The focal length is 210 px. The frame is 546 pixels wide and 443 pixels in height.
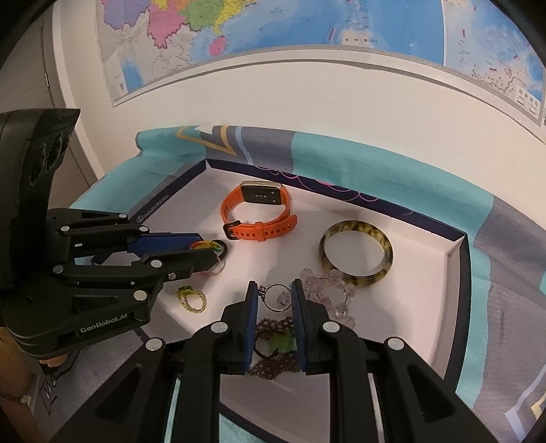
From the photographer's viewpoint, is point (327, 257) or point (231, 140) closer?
point (327, 257)

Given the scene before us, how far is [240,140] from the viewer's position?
289 mm

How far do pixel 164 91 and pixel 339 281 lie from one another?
0.443 m

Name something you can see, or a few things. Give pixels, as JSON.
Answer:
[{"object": "thin silver ring", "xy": [277, 297]}, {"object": "small yellow-green ring", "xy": [191, 301]}, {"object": "purple beaded bracelet", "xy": [271, 356]}, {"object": "map", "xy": [306, 26]}, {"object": "clear bead bracelet", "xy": [327, 290]}]

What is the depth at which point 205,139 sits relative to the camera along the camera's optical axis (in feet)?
1.067

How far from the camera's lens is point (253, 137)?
27.6 centimetres

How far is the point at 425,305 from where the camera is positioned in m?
0.122

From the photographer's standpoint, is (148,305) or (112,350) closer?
(148,305)

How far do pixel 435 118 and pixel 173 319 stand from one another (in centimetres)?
30.2

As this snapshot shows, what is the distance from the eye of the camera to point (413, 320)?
11.6cm

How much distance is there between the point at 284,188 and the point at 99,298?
174mm

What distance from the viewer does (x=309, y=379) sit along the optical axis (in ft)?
0.336

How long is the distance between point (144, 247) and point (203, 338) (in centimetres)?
9.5

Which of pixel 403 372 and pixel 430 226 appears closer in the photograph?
pixel 403 372

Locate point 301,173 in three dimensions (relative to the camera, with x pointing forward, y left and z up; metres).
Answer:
(0.267, -0.037, 0.062)

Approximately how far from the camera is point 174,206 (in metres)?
0.221

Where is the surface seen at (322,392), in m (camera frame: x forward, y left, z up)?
(0.095, -0.030, -0.102)

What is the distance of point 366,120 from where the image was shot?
20.0 cm
